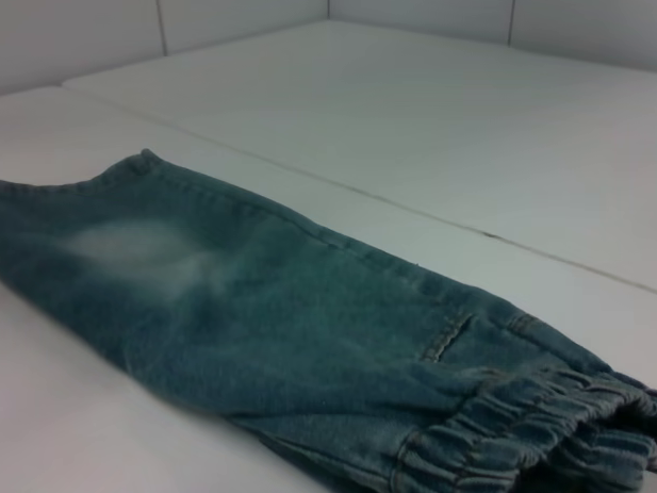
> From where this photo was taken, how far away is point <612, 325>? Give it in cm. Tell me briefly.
Depth: 40.2 centimetres.
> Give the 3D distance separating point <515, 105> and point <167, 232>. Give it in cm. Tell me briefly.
Somewhere around 50.1 centimetres.
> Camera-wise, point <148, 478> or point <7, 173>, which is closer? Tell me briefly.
Point <148, 478> is nearer the lens.
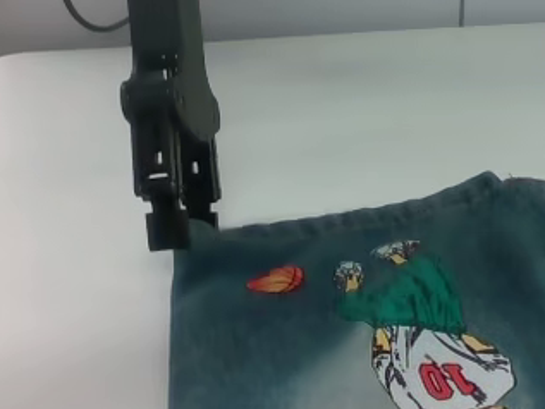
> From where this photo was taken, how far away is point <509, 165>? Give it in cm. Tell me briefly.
Depth: 62.2 centimetres.
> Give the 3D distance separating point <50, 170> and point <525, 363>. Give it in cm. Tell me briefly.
Somewhere around 33.1 centimetres.
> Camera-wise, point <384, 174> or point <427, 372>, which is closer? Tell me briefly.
Point <427, 372> is nearer the lens.
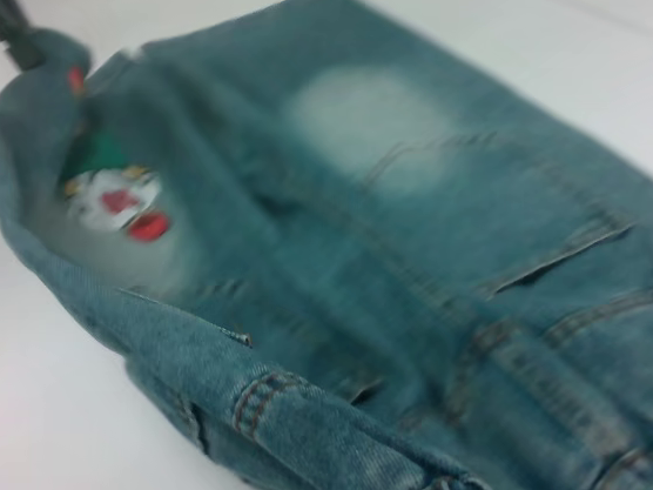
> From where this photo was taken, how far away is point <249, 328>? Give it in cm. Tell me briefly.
Depth: 37.0 centimetres.
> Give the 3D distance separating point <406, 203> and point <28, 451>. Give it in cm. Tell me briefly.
Somewhere around 23.8 centimetres.
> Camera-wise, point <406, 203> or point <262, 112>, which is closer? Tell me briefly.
Point <406, 203> is nearer the lens.
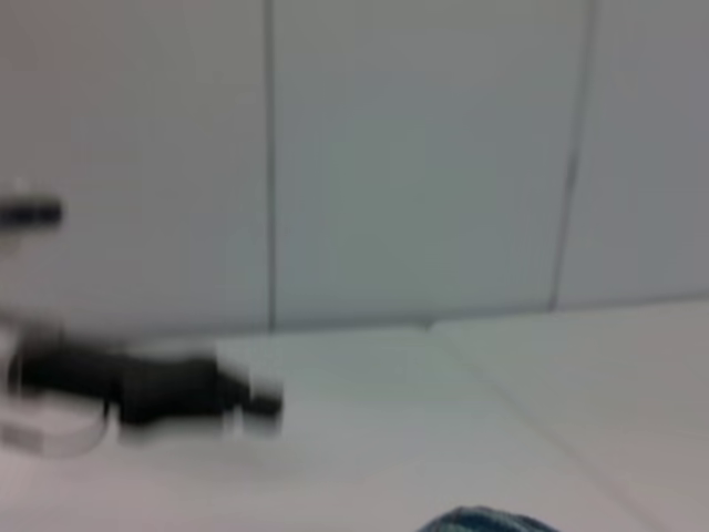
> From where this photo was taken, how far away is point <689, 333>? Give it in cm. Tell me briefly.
Depth: 84.5 centimetres.
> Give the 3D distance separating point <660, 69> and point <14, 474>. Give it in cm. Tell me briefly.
Somewhere around 79.7 centimetres.
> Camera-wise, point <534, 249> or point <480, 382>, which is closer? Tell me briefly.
Point <480, 382> is nearer the lens.
